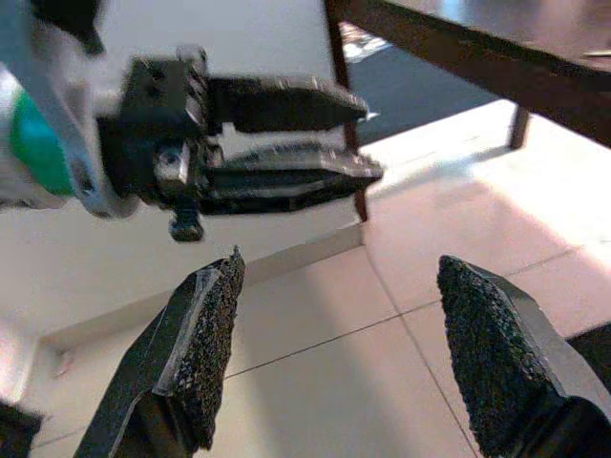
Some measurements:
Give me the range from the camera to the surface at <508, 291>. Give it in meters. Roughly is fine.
0.09
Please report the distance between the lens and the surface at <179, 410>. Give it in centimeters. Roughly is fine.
7
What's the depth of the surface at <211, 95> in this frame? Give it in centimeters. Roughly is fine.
17
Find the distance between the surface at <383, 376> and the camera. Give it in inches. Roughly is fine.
33
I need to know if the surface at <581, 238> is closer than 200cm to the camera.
yes
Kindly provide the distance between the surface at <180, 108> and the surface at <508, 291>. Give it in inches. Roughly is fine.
4
